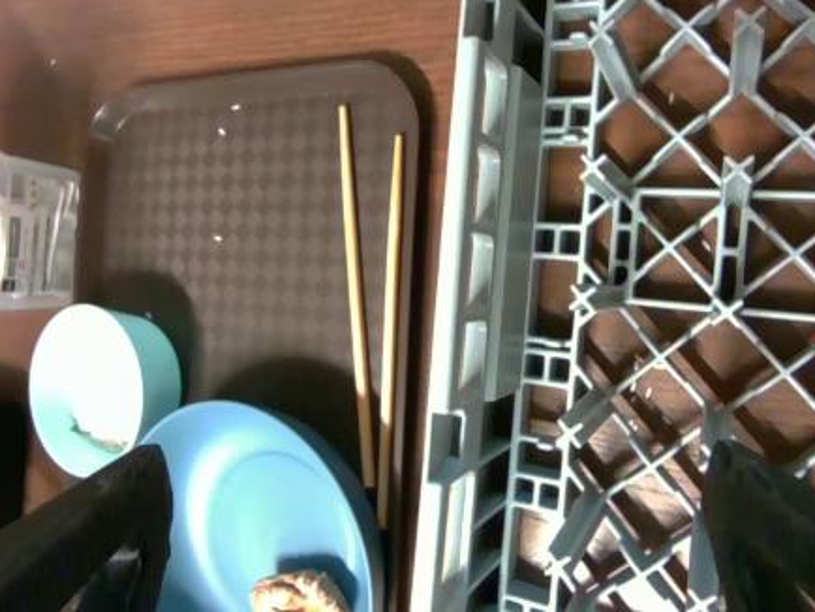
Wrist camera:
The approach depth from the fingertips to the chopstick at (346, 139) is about 311mm.
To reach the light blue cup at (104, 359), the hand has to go left.
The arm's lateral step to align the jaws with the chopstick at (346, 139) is 62mm to the left.
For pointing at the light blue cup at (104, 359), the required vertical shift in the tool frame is down.
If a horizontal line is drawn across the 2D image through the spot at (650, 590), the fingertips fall above it.
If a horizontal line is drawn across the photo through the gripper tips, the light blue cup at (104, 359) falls above it.
